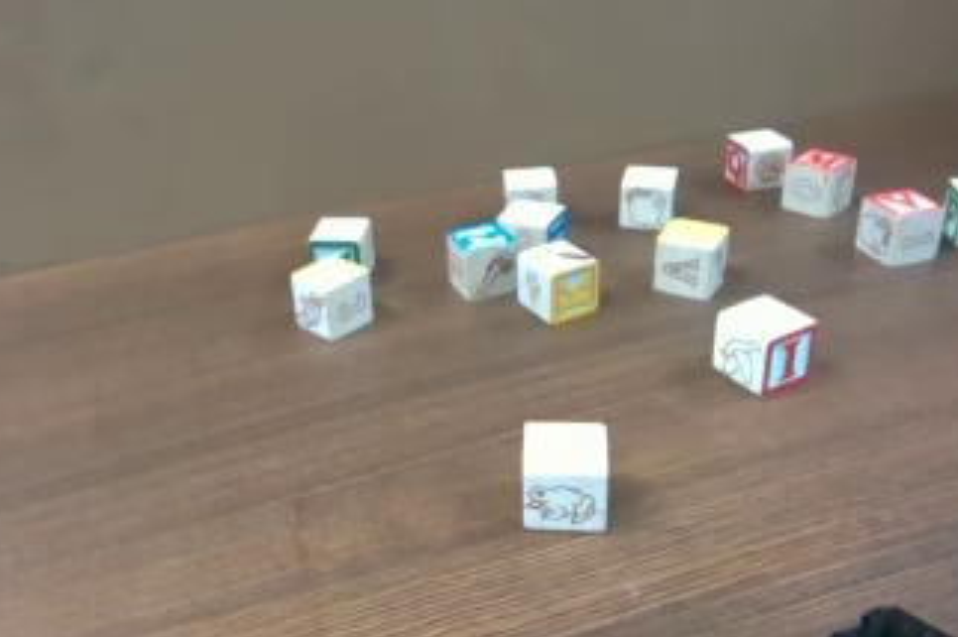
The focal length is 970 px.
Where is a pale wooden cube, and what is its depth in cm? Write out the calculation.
Position in the image: (563, 450)
Edges: (565, 424), (565, 528)
Size in the image = 528 − 424 = 104 px
Real size ≈ 3.8 cm
Depth = focal length × real size / size in the image = 970 × 3.8 / 104 = 35.4 cm
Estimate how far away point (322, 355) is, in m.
0.49
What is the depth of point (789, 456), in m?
0.39
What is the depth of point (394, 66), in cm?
61.8
